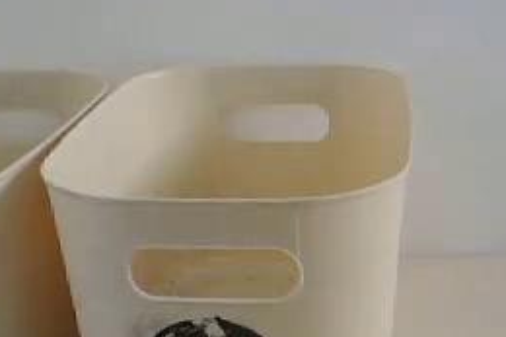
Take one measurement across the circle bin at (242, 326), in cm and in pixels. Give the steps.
True span ≈ 15.7 cm
Edge pixels: (65, 259), (397, 259)
Apparent span = 397 − 65 = 332 px
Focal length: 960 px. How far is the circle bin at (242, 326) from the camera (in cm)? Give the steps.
Distance from the camera = focal length × true span / apparent span = 960 × 15.7 / 332 = 45.4 cm
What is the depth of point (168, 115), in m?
0.62
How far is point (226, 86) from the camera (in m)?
0.63
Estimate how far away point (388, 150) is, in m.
0.57
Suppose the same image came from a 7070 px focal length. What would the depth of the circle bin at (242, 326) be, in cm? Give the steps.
Distance from the camera = focal length × true span / apparent span = 7070 × 15.7 / 332 = 334.3 cm
